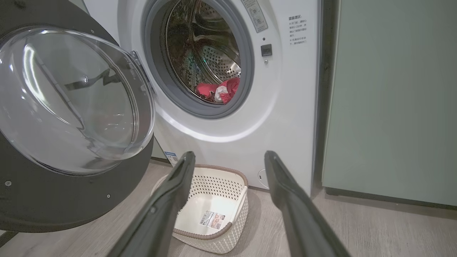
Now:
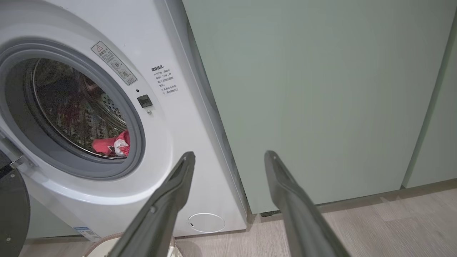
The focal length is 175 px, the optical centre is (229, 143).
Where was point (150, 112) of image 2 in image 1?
[266, 62]
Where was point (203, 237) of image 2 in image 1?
[265, 192]
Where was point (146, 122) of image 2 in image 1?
[258, 71]
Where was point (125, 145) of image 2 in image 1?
[226, 92]
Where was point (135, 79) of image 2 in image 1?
[266, 27]
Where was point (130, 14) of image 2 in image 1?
out of view
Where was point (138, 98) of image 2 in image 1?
[261, 47]
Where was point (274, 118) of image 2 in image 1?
[394, 91]
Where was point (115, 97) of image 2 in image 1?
[241, 42]
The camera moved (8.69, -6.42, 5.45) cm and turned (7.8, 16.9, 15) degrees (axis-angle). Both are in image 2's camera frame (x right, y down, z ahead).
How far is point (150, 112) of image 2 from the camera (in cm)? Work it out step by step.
Same point in image 1: (266, 62)
Lens distortion: small
Without the rotation = (266, 62) rotated by (-7.8, -16.9, -15) degrees = (196, 90)
Disparity in x = 196 − 150 = 46 px
Pixels from centre = 196 − 229 = -33 px
Depth = (focal length × move right − pixels from centre × move ahead) ÷ disparity = (175 × 8.69 − (-33) × 5.45) ÷ 46 = (1520.75 − (-179.85)) ÷ 46 = 1700.6 ÷ 46 = 37.0 cm
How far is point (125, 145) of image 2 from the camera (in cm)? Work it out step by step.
Same point in image 1: (226, 92)
Lens distortion: small
Without the rotation = (226, 92) rotated by (-7.8, -16.9, -15) degrees = (163, 124)
Disparity in x = 163 − 125 = 38 px
Pixels from centre = 163 − 229 = -66 px
Depth = (focal length × move right − pixels from centre × move ahead) ÷ disparity = (175 × 8.69 − (-66) × 5.45) ÷ 38 = (1520.75 − (-359.7)) ÷ 38 = 1880.45 ÷ 38 = 49.5 cm
